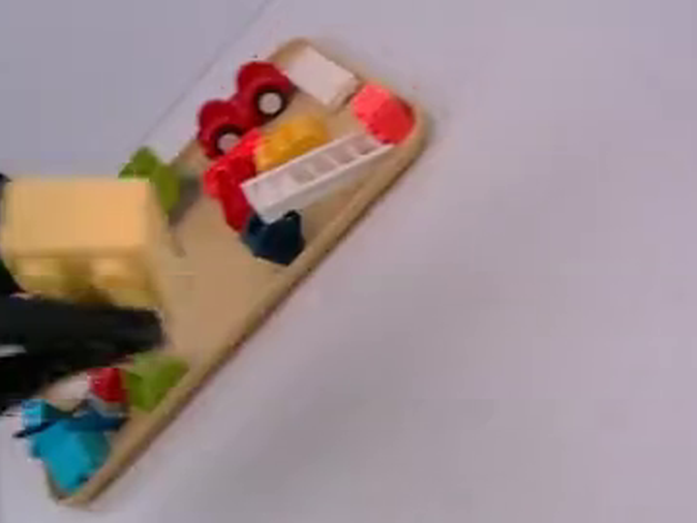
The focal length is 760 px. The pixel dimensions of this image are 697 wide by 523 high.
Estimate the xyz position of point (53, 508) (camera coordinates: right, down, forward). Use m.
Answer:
(-0.220, 0.183, 0.556)

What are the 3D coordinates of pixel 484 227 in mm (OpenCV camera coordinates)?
(78, -19, 436)

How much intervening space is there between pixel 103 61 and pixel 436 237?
48.5cm

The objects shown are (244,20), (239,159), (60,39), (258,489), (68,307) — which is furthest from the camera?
(244,20)

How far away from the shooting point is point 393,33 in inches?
24.73

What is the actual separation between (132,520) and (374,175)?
0.278 m

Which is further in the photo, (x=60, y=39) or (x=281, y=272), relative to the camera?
(x=60, y=39)

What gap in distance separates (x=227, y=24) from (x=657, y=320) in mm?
621

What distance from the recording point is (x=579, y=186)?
0.409m

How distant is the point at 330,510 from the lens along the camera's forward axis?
38.7 cm

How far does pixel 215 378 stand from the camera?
517mm

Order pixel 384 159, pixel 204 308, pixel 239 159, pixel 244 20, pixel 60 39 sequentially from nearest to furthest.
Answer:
1. pixel 384 159
2. pixel 204 308
3. pixel 239 159
4. pixel 60 39
5. pixel 244 20

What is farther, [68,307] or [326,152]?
[326,152]

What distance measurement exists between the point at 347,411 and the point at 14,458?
361mm

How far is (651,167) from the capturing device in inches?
15.17

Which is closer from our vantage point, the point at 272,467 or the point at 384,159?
the point at 272,467

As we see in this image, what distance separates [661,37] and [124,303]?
36.9cm

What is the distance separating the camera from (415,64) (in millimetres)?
581

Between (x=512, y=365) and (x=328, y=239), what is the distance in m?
0.184

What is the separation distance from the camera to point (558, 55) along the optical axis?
48.3cm

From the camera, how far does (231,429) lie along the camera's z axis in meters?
0.477

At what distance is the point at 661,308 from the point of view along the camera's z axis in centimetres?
33.5

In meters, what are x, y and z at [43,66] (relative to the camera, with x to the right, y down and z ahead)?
(-0.295, -0.187, 0.773)
